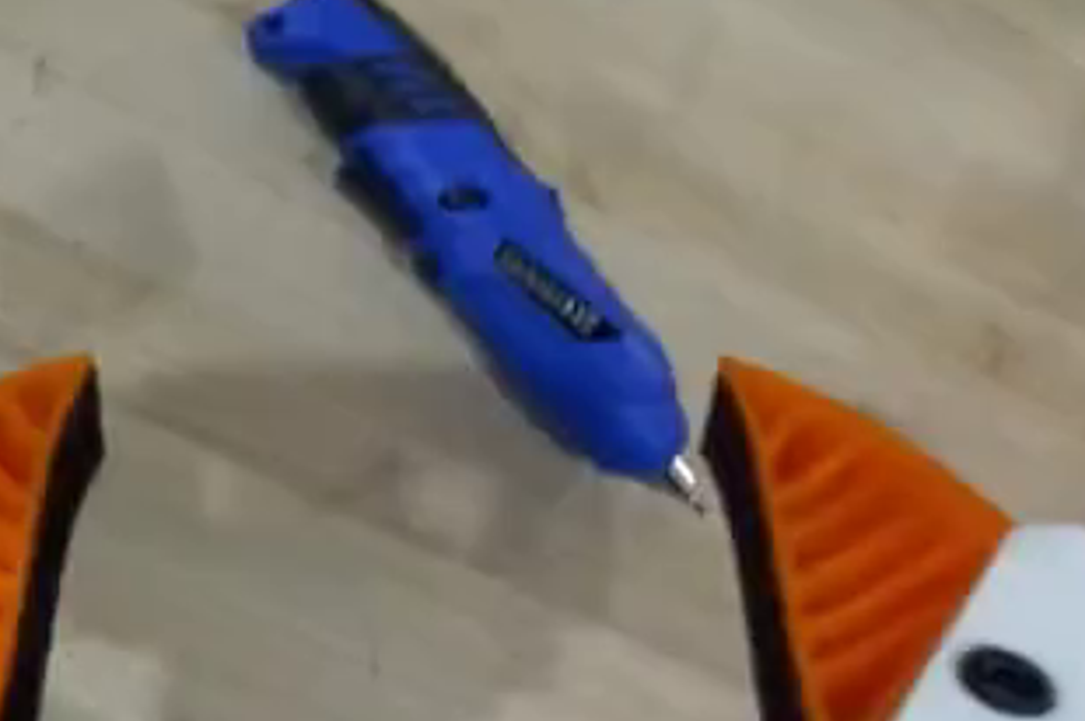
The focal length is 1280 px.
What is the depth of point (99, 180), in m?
0.44
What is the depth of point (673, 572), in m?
0.47
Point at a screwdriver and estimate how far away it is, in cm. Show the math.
Location: (477, 274)
Edges: (435, 294), (558, 196)
Size in pixels = sqrt((558 - 435)^2 + (294 - 196)^2) = 157 px
True size ≈ 5.3 cm
Distance = focal length * true size / size in pixels = 1280 * 5.3 / 157 = 43.2 cm
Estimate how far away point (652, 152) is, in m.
0.48
